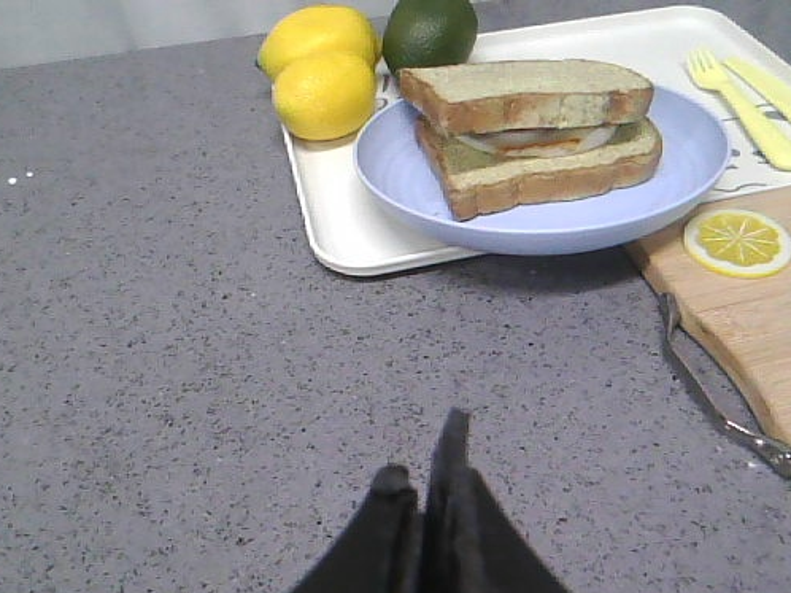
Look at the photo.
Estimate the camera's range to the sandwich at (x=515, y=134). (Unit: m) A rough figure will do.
0.47 m
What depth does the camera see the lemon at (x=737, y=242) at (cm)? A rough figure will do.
43 cm
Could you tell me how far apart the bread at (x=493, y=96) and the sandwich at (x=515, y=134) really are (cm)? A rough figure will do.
4 cm
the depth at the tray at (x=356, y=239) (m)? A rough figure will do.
0.47 m
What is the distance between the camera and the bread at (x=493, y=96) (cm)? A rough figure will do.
43 cm
